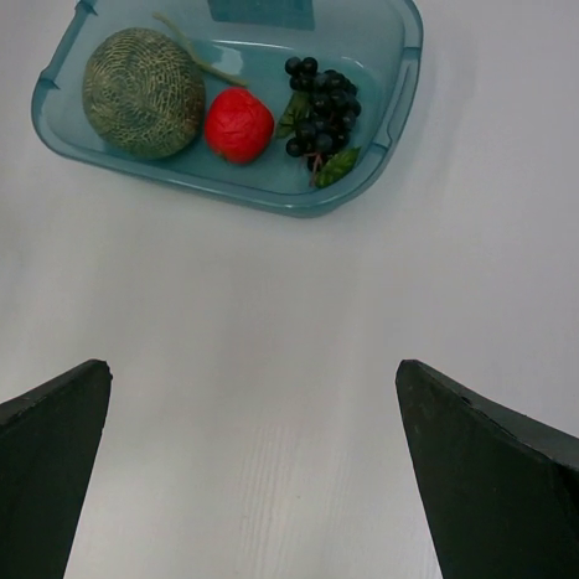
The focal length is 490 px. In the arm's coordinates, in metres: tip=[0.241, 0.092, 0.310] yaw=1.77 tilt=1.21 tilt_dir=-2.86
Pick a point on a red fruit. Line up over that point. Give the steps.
Red fruit: at (241, 124)
Where the gripper would land: (322, 432)
Error right in the image ≈ -0.061 m
Error up in the image ≈ 0.277 m
Image right, in the arm's axes = (cos(yaw), sin(yaw)) = (cos(1.77), sin(1.77)) = (-0.198, 0.980)
Image up, in the arm's axes = (-sin(yaw), cos(yaw)) = (-0.980, -0.198)
Move = error right × image right + error up × image up = -0.061 × (-0.198, 0.980) + 0.277 × (-0.980, -0.198) = (-0.259, -0.115) m
New position = tip + move = (0.241, 0.092) + (-0.259, -0.115) = (-0.018, -0.023) m
Distance to move = √((-0.259)² + (-0.115)²) = 0.283 m
Already lined up (within 0.02 m)? 0.283 ≥ 0.02, so no
